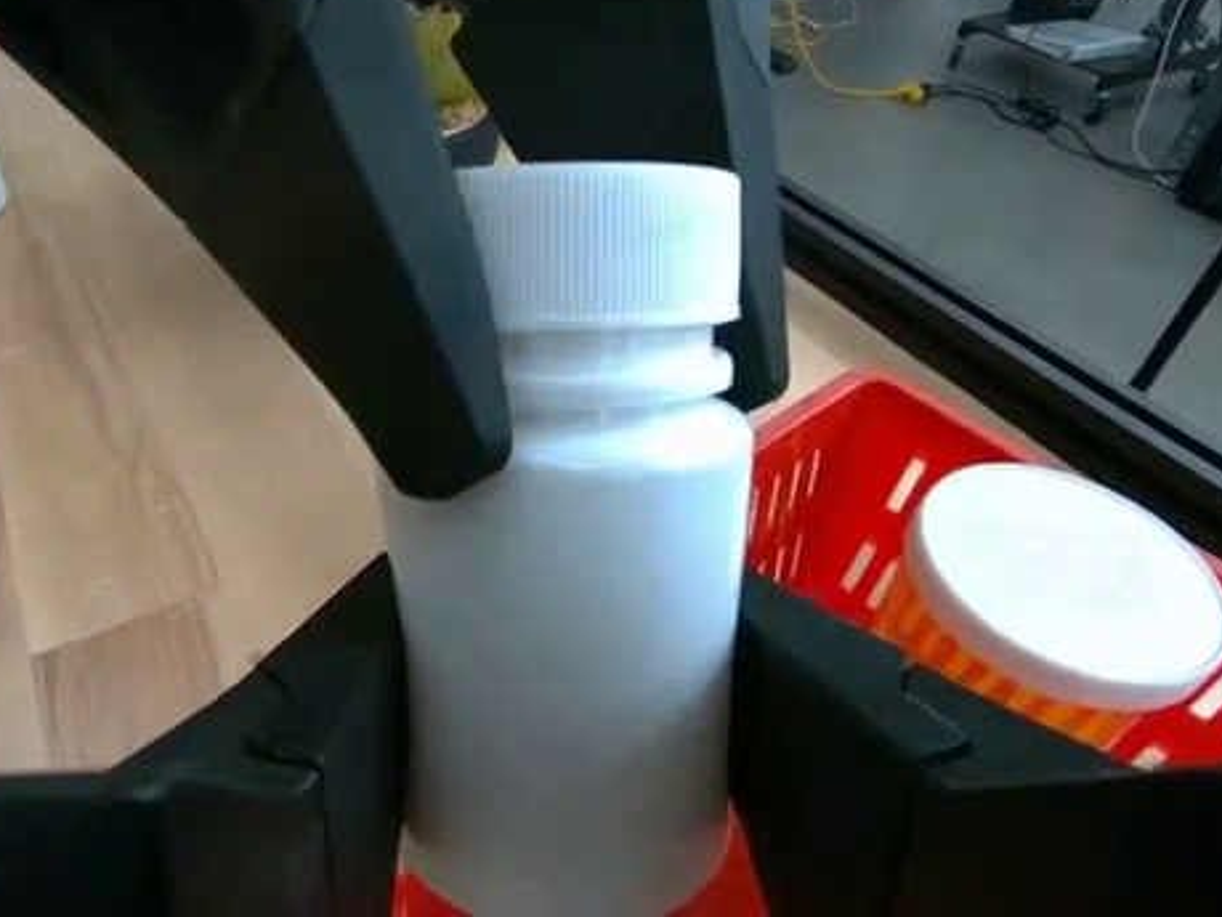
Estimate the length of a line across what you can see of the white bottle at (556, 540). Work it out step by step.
Actual size ≈ 3.4 cm
Edges: (389, 540), (745, 540)
Apparent size = 745 − 389 = 356 px
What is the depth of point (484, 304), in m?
0.069
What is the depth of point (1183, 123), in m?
2.481
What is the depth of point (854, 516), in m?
0.195
